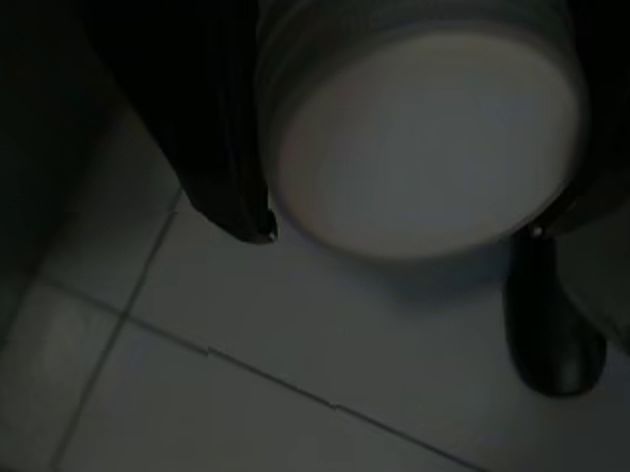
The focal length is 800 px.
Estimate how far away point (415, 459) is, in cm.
59.7
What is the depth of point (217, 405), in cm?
61.0
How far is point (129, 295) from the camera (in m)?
0.631
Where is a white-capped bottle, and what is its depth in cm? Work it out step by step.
Position in the image: (421, 131)
Endpoints: (261, 42), (571, 42)
Span in the image = 571 - 261 = 310 px
Physical span ~ 3.0 cm
Depth = focal length * physical span / span in the image = 800 * 3.0 / 310 = 7.7 cm
